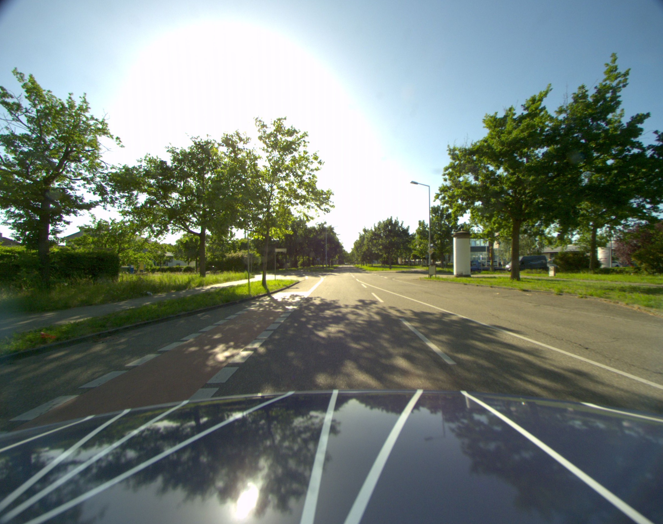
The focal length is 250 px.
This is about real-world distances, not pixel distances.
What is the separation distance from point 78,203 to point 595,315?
21.5 meters

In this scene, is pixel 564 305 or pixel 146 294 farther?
pixel 146 294

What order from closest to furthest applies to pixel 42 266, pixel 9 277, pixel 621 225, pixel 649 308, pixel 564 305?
1. pixel 649 308
2. pixel 564 305
3. pixel 42 266
4. pixel 9 277
5. pixel 621 225

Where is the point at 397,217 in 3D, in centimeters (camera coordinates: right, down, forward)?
(1329, -874, 4941)

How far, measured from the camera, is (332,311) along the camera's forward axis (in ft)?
28.4

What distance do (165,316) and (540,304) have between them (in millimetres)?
13578

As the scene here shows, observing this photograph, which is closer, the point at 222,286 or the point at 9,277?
the point at 9,277

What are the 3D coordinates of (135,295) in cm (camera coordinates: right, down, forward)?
(-931, 162, 1204)

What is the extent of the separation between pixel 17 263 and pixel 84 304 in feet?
11.6

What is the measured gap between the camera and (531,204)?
13.7 metres

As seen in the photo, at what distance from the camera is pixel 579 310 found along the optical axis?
8500 millimetres

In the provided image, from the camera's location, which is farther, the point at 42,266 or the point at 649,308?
the point at 42,266

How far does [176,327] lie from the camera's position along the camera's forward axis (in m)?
7.36

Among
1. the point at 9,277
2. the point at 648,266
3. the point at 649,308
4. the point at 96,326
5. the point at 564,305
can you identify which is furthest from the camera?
the point at 648,266

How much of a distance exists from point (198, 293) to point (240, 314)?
22.5ft

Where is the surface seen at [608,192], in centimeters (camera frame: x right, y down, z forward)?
(1314, -329, 1158)

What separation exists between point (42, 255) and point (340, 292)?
12807mm

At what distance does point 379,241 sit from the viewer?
47.4m

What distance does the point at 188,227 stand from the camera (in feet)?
73.2

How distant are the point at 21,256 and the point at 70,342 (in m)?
10.7

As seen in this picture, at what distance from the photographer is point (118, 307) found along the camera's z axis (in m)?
9.89

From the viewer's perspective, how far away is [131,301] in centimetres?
1139

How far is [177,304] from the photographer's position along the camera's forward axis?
32.7 ft
